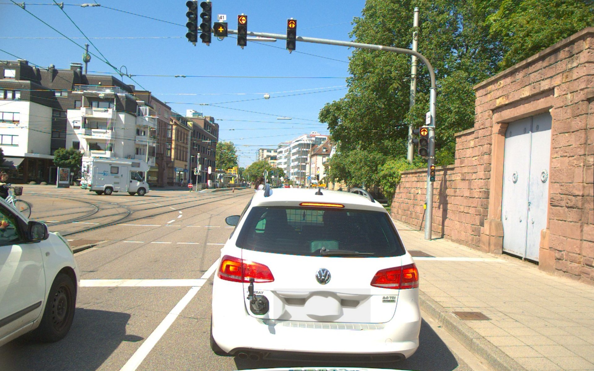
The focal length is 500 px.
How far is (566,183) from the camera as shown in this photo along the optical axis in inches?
334

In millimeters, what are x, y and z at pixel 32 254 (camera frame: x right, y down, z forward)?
(-2217, 567, 4106)

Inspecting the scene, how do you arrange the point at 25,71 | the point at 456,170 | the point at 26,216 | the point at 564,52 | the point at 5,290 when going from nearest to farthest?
the point at 5,290
the point at 26,216
the point at 564,52
the point at 456,170
the point at 25,71

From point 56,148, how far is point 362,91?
58.9 m

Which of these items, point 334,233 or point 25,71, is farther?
point 25,71

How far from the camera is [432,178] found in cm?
1440

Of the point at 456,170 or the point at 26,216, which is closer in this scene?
the point at 26,216

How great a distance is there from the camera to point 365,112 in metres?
26.6

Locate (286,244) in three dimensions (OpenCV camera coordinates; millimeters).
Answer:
(-116, 433, 3685)

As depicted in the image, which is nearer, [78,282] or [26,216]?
[26,216]

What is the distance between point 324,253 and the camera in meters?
3.59

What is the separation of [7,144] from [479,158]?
66154 millimetres

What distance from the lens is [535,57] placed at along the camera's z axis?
9.70m

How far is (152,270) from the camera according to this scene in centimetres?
834

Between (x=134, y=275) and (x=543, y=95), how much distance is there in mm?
8025

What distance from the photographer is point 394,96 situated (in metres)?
24.7

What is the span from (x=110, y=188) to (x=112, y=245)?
102ft

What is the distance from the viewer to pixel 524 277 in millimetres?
8213

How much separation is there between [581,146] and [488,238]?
3979mm

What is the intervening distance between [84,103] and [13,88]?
28.2ft

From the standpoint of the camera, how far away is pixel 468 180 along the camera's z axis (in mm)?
13208

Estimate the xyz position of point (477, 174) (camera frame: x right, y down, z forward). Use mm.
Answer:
(4410, -191, 12570)

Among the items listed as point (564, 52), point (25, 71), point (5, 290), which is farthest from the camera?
point (25, 71)
